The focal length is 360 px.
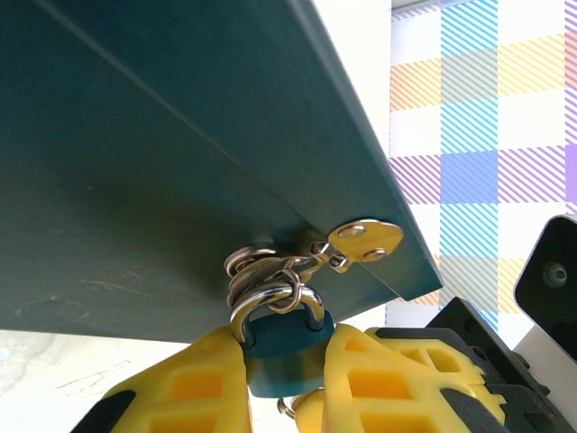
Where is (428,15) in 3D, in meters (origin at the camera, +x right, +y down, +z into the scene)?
(0.270, -0.374, 0.650)

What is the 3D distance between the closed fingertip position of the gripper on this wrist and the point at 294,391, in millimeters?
11

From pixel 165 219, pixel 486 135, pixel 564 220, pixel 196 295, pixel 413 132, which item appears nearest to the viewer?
pixel 165 219

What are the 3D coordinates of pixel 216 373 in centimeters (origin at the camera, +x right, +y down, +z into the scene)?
(-1.3, 3.1, 7.0)

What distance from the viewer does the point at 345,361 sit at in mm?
73

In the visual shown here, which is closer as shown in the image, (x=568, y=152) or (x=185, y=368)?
(x=185, y=368)

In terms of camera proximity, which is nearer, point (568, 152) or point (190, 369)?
point (190, 369)

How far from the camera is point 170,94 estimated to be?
0.038m

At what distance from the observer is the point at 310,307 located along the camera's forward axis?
3.09 inches

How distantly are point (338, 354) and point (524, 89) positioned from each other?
2.184 ft

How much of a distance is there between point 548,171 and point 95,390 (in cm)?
64.9

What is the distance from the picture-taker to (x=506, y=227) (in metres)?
0.567

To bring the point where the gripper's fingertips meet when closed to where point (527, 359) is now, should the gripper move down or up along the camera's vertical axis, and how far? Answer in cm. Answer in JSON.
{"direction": "down", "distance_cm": 2.6}

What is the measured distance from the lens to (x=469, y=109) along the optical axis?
60.7 centimetres

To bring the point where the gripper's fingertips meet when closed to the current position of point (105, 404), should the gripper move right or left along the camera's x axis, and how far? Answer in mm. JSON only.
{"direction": "left", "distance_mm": 31}

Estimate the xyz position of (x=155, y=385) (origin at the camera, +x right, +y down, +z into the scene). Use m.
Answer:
(-0.023, 0.031, 0.064)

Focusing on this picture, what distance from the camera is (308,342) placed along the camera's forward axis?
0.261ft

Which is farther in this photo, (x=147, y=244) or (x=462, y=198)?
(x=462, y=198)

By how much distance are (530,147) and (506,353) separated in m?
0.542

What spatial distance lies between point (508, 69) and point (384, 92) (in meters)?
0.214

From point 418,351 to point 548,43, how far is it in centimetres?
65.3

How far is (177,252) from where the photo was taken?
7.0 centimetres

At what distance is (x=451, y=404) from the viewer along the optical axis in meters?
0.058

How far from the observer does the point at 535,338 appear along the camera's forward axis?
0.490ft

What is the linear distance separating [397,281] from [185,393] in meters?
0.076

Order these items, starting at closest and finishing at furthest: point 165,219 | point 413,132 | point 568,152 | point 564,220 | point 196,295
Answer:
point 165,219
point 196,295
point 564,220
point 568,152
point 413,132

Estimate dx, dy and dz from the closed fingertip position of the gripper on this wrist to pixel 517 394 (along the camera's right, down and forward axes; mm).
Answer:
(81, 27, 30)
